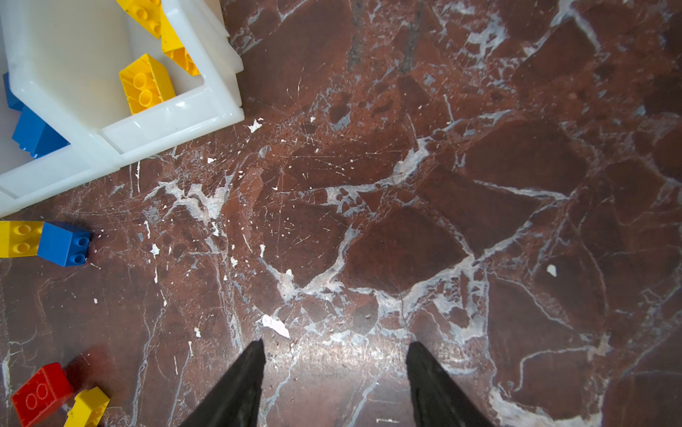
Does the small red lego at pixel 50,387 lie on the left-hand or right-hand side of the gripper? Left, judging by the image.
Does the yellow brick at pixel 86,412 lie on the left-hand or right-hand side of the gripper? Left, judging by the image.
Does the yellow lego at pixel 147,88 lie on the left-hand or right-hand side of the gripper? Left, judging by the image.
Does the blue brick at pixel 65,239 lie on the left-hand or right-hand side of the gripper? Left, judging by the image.
What advance is still needed to bring the fingertips level with the yellow brick at pixel 86,412? Use centimeters. Close to 5.6 centimeters.
